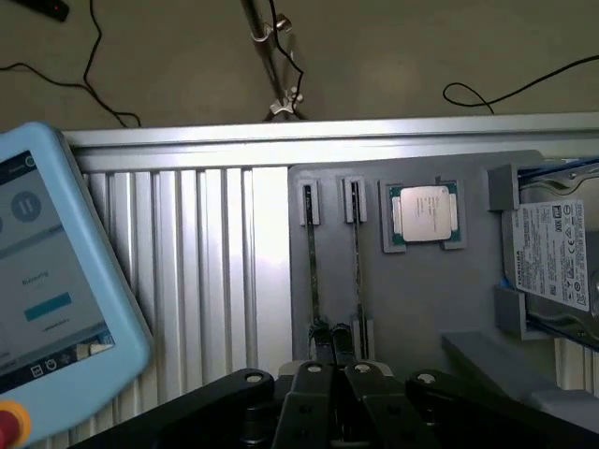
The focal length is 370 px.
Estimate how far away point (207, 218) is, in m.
0.314
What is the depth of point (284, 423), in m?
0.077
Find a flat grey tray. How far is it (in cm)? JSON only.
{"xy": [430, 299], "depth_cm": 29.6}
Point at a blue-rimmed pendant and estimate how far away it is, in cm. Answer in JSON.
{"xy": [47, 281], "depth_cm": 28.2}
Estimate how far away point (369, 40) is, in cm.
118.6
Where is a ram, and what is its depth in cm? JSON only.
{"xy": [313, 271], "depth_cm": 29.7}
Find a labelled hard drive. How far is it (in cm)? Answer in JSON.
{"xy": [552, 253], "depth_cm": 22.5}
